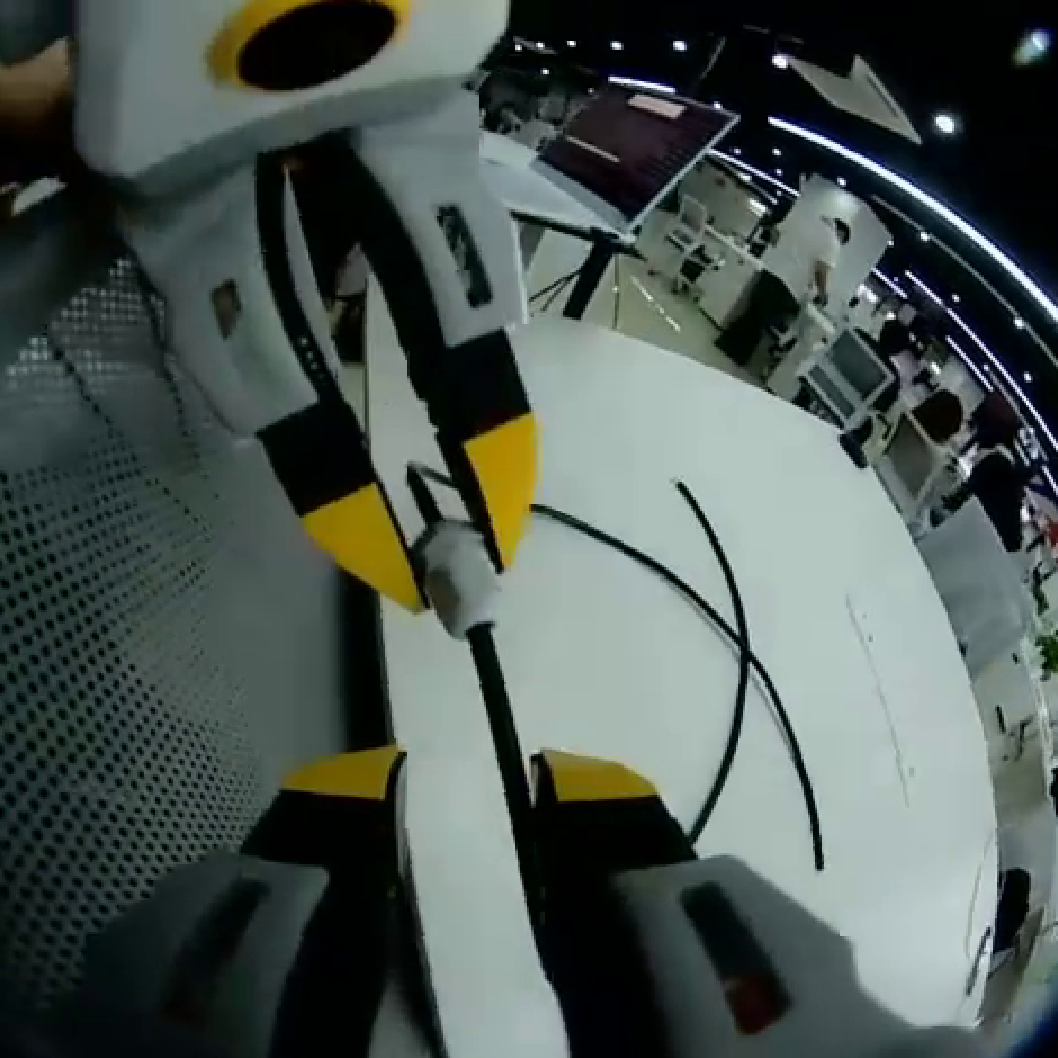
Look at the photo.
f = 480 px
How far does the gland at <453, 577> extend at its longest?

About 32 mm.

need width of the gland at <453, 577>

About 19 mm.

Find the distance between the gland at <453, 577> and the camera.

About 123 mm.

